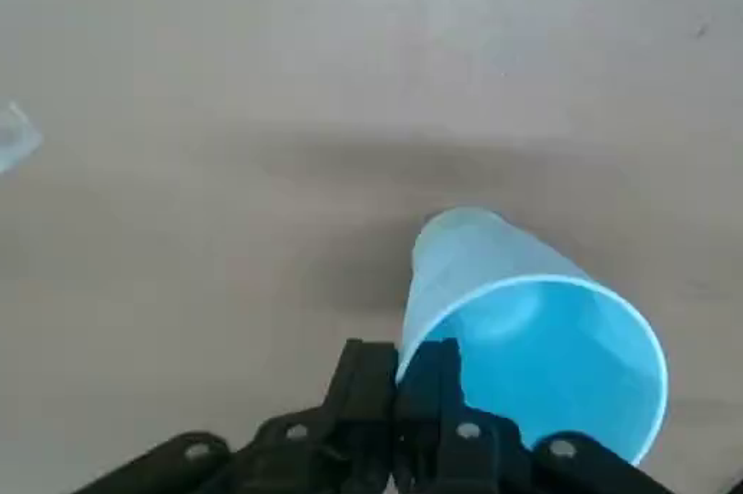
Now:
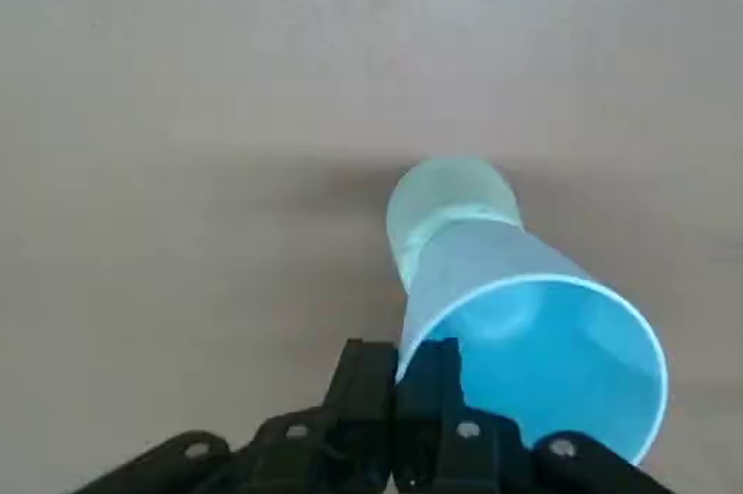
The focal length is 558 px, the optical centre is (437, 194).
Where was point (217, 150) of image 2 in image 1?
[278, 199]
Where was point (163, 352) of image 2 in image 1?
[227, 358]
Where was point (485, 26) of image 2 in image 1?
[498, 105]
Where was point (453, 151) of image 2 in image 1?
[469, 204]
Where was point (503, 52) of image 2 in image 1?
[512, 126]
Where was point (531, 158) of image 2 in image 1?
[532, 212]
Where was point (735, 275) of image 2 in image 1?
[701, 310]
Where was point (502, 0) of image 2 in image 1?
[512, 85]
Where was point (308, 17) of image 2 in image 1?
[354, 96]
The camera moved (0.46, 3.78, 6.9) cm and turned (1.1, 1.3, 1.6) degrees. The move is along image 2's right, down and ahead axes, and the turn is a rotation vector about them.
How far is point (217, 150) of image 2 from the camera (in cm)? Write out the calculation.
Same point in image 1: (278, 199)
Lens distortion: small
With the camera's turn undone = (278, 199) rotated by (-1.1, -1.3, -1.6) degrees = (265, 214)
Parallax in y = 214 - 150 = 64 px
Pixels from centre = 214 - 194 = 20 px
Depth = (focal length * move down - pixels from centre * move ahead) / parallax = (558 * 3.78 - 20 * 6.9) / 64 = (2109.24 - 138) / 64 = 1971.24 / 64 = 30.8 cm
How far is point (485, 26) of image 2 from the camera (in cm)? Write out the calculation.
Same point in image 1: (498, 105)
Lens distortion: small
With the camera's turn undone = (498, 105) rotated by (-1.1, -1.3, -1.6) degrees = (483, 115)
Parallax in y = 115 - 26 = 89 px
Pixels from centre = 115 - 194 = -79 px
Depth = (focal length * move down - pixels from centre * move ahead) / parallax = (558 * 3.78 - (-79) * 6.9) / 89 = (2109.24 - (-545.1)) / 89 = 2654.34 / 89 = 29.8 cm
